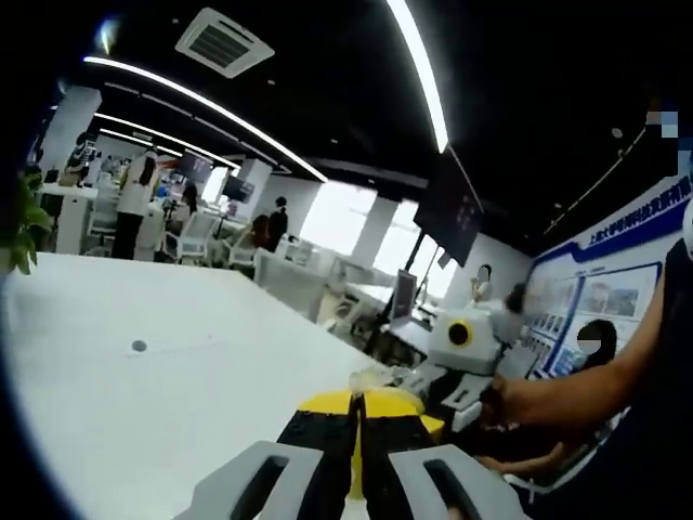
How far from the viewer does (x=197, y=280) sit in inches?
30.60

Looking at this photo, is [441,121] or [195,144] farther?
[195,144]

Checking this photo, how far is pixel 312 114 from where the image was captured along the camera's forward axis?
270.5 cm

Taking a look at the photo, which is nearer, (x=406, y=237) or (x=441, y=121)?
(x=441, y=121)

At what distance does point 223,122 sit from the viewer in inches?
126.17

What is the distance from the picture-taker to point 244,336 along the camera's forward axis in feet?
1.940

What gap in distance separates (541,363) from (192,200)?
4155mm

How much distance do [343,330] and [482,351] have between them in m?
2.185

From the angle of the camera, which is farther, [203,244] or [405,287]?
[203,244]

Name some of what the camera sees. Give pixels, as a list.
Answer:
- white table (164, 367)

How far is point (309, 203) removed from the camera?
17.402ft

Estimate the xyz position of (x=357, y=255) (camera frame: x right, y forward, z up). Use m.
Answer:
(-0.010, 4.855, 0.552)

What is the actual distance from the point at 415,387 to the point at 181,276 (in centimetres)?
92.8

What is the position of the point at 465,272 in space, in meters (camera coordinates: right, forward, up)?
(1.985, 3.941, 0.162)

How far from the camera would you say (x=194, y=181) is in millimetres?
2268

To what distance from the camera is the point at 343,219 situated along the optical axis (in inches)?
197.83

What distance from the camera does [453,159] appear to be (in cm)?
71.8
